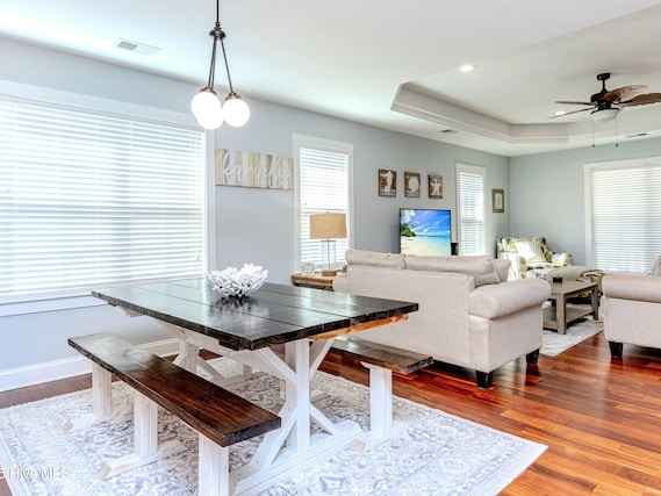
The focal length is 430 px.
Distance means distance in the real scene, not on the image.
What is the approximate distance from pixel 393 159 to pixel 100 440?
4.68m

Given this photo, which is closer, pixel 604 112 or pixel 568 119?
pixel 604 112

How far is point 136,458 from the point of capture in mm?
1993

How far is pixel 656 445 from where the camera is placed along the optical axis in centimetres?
207

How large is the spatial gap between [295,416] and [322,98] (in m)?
3.30

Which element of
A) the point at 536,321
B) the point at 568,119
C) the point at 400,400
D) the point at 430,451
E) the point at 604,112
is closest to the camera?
the point at 430,451

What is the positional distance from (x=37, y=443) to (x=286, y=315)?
152 centimetres

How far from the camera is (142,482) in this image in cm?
184

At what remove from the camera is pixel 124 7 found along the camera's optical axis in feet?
8.41

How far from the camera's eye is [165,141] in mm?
3758

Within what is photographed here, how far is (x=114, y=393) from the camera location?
2871 mm

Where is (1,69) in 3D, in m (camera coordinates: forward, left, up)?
(2.99, 2.26, 1.23)

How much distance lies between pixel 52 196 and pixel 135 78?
3.82ft

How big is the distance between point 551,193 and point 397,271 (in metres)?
5.67

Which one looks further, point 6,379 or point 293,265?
point 293,265

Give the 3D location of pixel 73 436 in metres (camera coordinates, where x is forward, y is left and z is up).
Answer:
(2.28, 1.35, -0.99)

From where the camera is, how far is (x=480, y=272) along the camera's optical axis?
2.83 metres

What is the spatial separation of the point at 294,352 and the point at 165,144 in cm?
252

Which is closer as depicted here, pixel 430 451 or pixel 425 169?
pixel 430 451

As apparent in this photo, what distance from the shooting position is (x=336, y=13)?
2.68 meters

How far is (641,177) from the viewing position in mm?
6657

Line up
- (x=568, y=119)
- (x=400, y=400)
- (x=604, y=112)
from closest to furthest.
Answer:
(x=400, y=400) → (x=604, y=112) → (x=568, y=119)

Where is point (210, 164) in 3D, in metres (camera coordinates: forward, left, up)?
(3.98, 1.10, 0.77)
